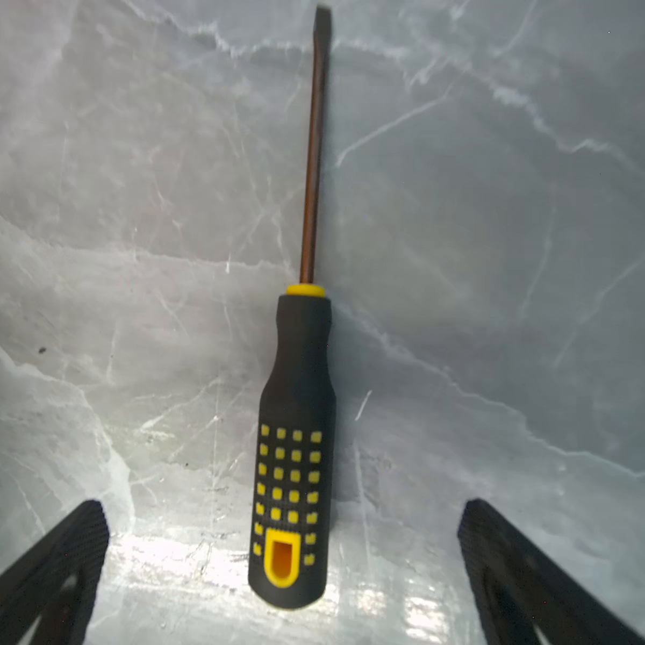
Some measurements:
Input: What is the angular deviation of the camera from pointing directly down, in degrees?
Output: 7 deg
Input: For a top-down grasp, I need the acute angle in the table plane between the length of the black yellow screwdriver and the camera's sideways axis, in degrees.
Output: 87 deg
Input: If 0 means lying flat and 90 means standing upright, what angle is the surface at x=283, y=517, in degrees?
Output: 5 deg
